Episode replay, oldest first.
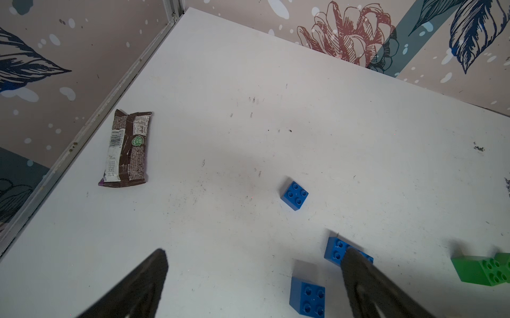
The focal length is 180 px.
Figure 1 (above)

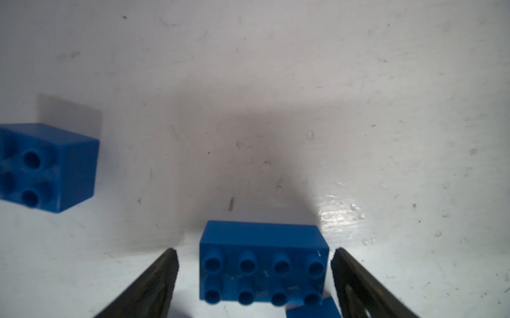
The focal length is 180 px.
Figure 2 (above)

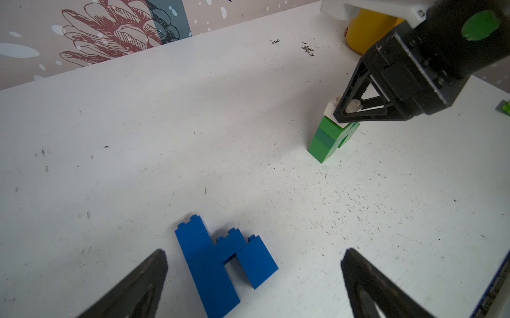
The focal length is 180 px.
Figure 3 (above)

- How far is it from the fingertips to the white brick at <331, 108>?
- It's 19.9 cm.
